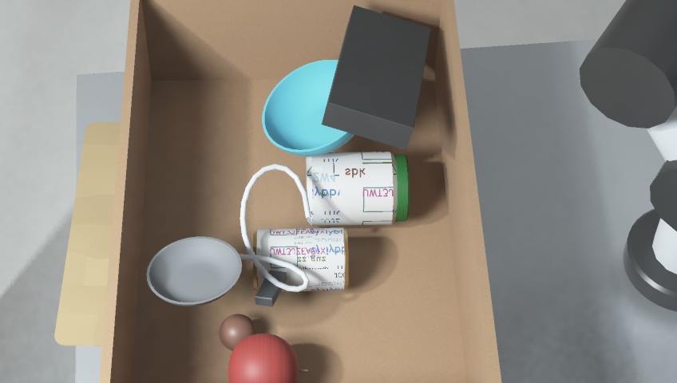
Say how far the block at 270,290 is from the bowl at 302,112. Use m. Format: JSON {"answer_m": 0.27}
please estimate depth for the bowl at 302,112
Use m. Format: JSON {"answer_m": 1.72}
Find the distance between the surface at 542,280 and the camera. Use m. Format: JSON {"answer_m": 1.67}
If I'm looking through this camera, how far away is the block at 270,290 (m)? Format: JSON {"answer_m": 1.56}
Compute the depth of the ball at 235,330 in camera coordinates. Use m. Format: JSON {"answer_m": 1.56}
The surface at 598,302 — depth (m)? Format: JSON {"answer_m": 1.65}
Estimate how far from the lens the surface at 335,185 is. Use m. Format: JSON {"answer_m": 1.64}
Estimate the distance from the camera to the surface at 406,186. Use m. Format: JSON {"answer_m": 1.65}
